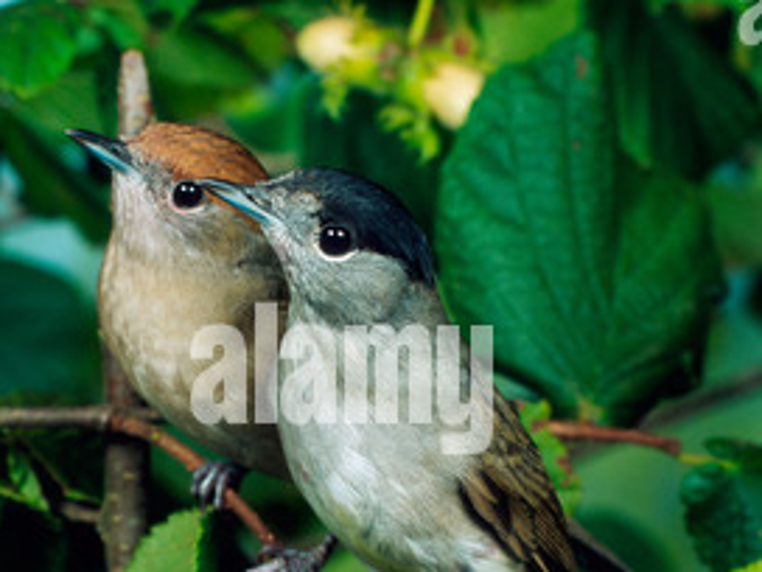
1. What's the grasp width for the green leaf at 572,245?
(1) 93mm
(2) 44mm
(2)
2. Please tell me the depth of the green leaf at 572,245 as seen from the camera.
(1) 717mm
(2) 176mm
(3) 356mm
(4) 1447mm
(3)
